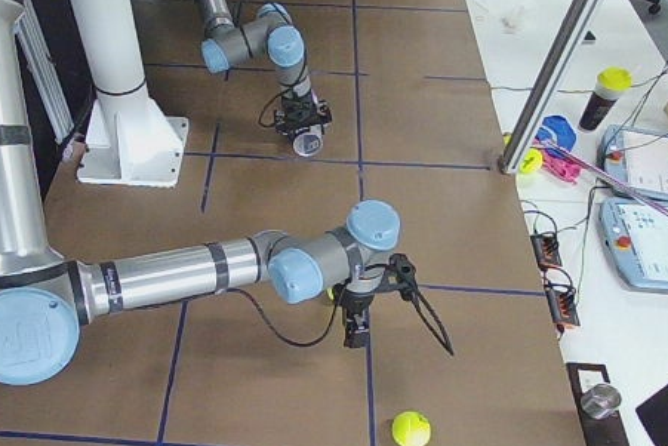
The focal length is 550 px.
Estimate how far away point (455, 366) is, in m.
1.117
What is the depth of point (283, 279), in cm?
76.5
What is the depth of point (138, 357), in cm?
112.2
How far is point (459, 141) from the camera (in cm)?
151.1
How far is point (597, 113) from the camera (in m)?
1.674
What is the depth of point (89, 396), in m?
1.077
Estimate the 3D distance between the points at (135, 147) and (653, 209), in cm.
137.0
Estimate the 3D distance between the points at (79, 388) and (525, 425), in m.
0.870
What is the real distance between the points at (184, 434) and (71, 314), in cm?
48.7
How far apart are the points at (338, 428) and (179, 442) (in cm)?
30.0
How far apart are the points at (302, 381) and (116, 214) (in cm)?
63.4
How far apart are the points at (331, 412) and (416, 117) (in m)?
0.949
